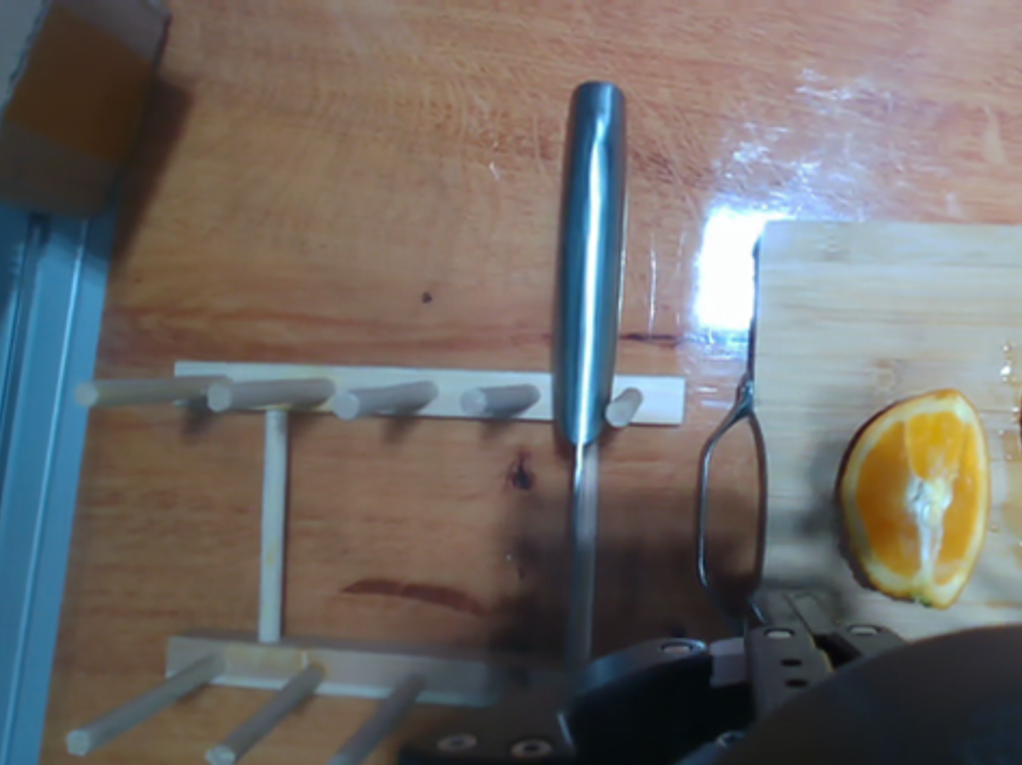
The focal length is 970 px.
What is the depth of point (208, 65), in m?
0.422
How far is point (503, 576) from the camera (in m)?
0.416
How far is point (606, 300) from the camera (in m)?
0.375
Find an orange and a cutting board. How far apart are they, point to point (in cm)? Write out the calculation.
Orange: at (915, 477), depth ≈ 35.6 cm
Cutting board: at (910, 309), depth ≈ 38.7 cm
Offset in the image plane ≈ 6.4 cm
Depth offset = 38.7 − 35.6 = 3.1 cm
Distance = √(offset in the image plane² + depth offset²) = √(6.4² + 3.1²) = 7.1 cm
